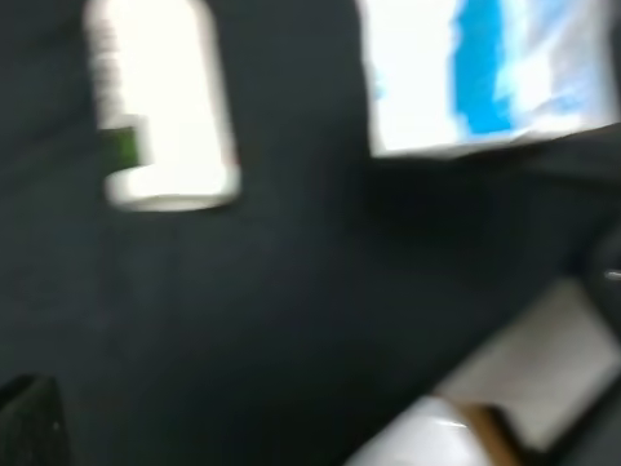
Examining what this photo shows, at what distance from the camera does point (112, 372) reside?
411 mm

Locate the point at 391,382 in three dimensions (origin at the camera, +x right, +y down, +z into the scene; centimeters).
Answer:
(5.1, 9.4, 49.5)

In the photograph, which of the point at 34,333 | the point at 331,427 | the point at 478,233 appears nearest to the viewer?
the point at 34,333

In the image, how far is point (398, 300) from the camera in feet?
1.678

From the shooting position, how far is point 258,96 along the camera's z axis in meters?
0.489

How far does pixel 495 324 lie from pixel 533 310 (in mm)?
38

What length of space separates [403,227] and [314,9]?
15.9 cm

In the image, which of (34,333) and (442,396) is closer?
(34,333)

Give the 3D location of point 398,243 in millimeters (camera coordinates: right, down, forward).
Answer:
(59, 7, 521)

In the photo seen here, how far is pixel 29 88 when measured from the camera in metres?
0.419

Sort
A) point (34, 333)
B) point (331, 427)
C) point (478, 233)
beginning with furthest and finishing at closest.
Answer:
point (478, 233) → point (331, 427) → point (34, 333)

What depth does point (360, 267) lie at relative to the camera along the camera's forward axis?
0.501 m

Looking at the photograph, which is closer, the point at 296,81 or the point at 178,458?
the point at 178,458

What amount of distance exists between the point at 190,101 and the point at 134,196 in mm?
62

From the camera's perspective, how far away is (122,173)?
1.353 feet

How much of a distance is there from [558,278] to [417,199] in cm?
13.9

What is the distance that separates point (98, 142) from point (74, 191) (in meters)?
0.031

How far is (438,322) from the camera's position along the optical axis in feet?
1.720

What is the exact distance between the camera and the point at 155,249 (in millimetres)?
435

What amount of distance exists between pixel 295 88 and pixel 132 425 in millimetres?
228

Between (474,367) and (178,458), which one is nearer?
(178,458)

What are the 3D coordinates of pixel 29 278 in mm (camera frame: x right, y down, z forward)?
(-140, 22, 400)

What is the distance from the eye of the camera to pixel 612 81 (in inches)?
26.88
